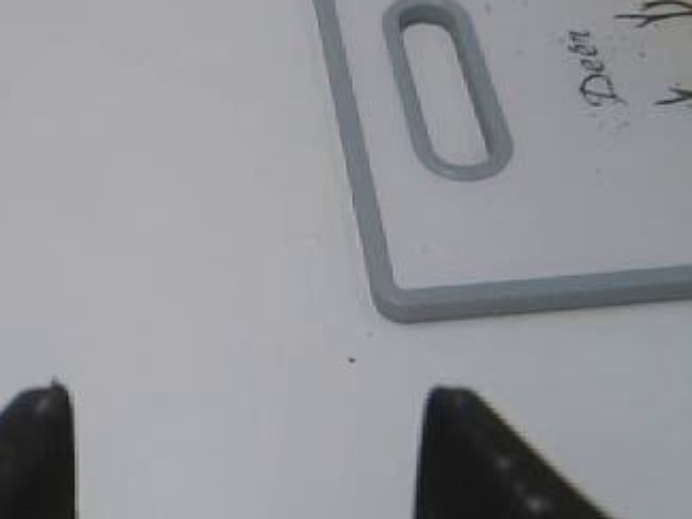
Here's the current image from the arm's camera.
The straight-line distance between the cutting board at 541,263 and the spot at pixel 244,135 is 13.6 cm.
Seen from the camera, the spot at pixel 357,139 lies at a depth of 44.7 cm.
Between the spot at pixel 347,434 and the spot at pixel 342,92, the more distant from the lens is the spot at pixel 342,92.
